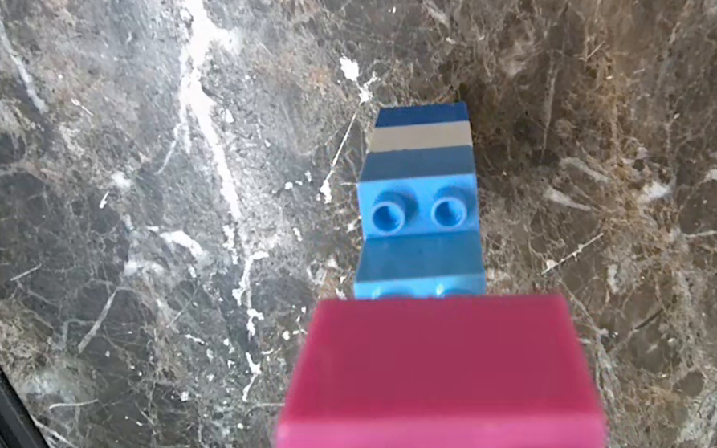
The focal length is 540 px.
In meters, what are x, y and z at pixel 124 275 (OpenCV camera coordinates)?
(-0.111, 0.020, 0.292)

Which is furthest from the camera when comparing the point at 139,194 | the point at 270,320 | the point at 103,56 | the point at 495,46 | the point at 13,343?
the point at 13,343

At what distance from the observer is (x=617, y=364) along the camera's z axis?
0.282 m

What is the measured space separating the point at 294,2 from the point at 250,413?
211mm

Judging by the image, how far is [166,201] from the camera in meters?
0.269

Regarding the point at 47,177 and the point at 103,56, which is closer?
the point at 103,56

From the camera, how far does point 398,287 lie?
133 mm

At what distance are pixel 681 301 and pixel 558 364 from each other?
9.49 inches

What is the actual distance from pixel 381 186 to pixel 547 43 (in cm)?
11.4

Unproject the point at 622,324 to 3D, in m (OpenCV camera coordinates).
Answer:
(0.136, 0.048, 0.270)

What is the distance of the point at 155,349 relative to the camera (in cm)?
31.2

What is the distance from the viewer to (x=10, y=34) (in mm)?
240

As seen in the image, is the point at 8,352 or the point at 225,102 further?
the point at 8,352

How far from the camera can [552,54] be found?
0.210 metres

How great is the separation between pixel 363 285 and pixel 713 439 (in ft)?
0.907

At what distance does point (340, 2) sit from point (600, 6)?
4.20 inches

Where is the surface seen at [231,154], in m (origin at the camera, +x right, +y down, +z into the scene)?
(-0.055, -0.031, 0.252)

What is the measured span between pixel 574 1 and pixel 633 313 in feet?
0.500

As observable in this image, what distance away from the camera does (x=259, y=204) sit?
0.263 metres

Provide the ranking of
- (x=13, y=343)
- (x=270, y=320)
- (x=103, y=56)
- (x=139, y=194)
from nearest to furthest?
(x=103, y=56) < (x=139, y=194) < (x=270, y=320) < (x=13, y=343)

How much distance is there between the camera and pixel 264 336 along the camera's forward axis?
0.984 ft

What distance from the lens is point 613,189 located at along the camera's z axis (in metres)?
0.235

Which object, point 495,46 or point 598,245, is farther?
point 598,245
